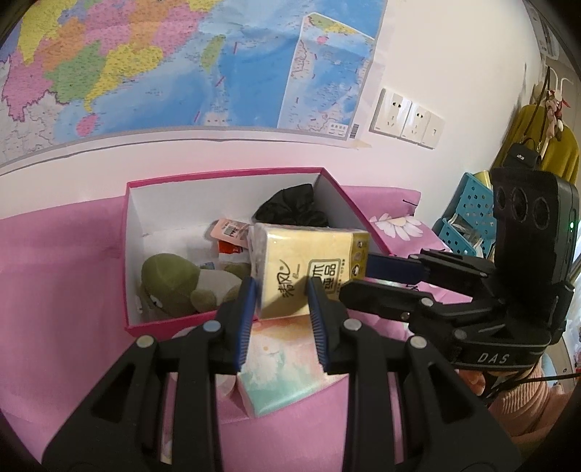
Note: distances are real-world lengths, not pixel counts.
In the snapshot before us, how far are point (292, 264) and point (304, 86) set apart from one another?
0.268m

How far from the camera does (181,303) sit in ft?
0.594

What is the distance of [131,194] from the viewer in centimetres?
22.5

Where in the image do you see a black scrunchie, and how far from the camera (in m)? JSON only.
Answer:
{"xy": [290, 207], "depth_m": 0.332}

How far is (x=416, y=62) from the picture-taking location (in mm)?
274

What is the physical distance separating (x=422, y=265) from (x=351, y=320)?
0.302 ft

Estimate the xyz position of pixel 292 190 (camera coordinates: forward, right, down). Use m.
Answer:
(0.330, 0.016, -0.057)

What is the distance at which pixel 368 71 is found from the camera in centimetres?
27.3

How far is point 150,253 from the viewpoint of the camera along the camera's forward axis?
26.4 centimetres

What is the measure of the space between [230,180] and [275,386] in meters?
0.241

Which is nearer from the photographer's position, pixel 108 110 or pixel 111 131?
pixel 108 110

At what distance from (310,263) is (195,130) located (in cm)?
24.3

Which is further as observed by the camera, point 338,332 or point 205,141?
point 205,141

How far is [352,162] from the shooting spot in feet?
1.306

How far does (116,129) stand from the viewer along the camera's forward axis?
20.8 cm

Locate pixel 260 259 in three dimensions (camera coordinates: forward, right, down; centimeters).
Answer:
(11.5, -1.1, 1.6)

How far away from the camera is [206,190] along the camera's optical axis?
27.8cm

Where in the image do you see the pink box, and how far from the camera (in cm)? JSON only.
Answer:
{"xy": [128, 254], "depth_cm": 17.6}

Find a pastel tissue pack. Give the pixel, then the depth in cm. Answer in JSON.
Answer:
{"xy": [279, 367], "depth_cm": 16.0}

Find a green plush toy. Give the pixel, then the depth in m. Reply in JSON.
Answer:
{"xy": [170, 286], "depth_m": 0.181}

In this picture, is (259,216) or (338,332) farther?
(259,216)

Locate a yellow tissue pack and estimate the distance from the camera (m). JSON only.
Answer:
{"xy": [312, 261], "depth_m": 0.120}

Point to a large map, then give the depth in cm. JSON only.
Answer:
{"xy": [181, 54], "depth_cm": 18.2}
